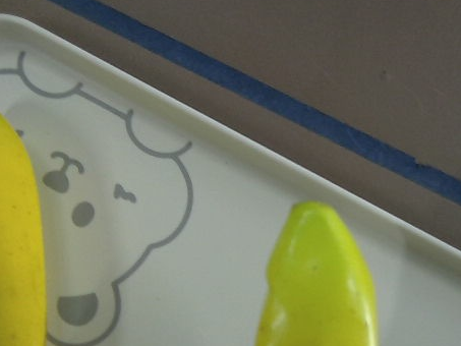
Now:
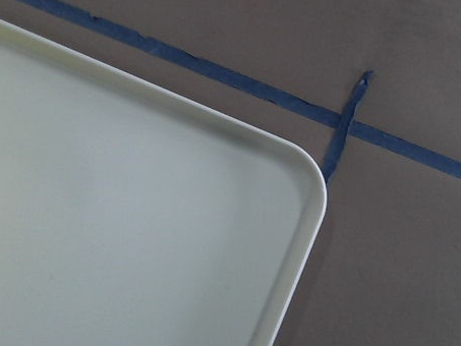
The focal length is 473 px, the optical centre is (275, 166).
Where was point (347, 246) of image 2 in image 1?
out of view
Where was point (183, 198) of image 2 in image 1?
out of view
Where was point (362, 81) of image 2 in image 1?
out of view
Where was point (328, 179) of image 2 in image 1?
out of view
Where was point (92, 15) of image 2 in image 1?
[418, 162]
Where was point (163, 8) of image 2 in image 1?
out of view
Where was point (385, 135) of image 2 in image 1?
out of view
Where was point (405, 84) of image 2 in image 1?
out of view
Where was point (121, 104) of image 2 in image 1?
[459, 297]
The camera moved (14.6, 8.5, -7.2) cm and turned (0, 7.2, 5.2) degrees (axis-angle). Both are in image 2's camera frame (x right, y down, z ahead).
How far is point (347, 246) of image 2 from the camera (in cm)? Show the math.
Same point in image 1: out of view, so can't triangulate
Estimated depth: about 28.3 cm
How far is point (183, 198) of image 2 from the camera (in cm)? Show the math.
Same point in image 1: out of view, so can't triangulate
Estimated depth: about 27.3 cm
